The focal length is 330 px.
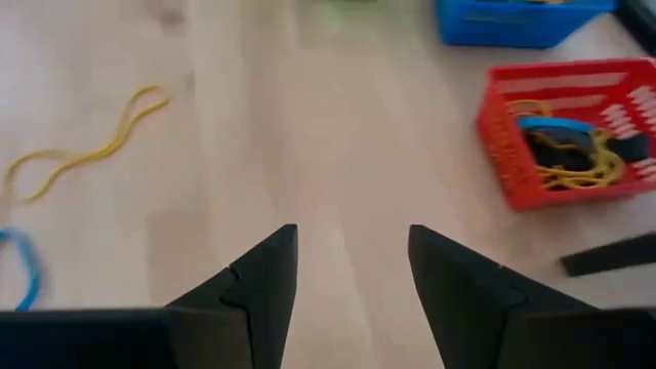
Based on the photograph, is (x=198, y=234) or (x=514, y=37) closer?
(x=198, y=234)

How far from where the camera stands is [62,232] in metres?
0.241

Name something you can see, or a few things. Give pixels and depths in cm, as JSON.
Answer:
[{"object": "red basket", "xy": [560, 133], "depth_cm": 25.0}]

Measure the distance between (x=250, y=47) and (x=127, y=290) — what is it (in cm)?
24.0

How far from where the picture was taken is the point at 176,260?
0.237 m

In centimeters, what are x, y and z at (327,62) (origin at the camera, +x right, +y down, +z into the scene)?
(0.1, -11.9, 32.8)

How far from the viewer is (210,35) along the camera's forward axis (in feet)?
1.096

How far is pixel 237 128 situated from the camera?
288 mm

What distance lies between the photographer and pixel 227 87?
1.008 feet

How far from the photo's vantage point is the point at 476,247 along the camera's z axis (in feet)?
0.838

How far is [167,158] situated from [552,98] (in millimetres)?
338

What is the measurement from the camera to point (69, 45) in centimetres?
31.7

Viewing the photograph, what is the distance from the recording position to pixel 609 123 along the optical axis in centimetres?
30.6

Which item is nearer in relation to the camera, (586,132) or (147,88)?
(586,132)

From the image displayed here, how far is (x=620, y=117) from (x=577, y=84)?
5.6 cm

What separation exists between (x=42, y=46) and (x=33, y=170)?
13.8 centimetres

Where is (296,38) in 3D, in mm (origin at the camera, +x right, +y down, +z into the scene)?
(-30, -147, 340)

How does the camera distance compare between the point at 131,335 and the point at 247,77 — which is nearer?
the point at 131,335
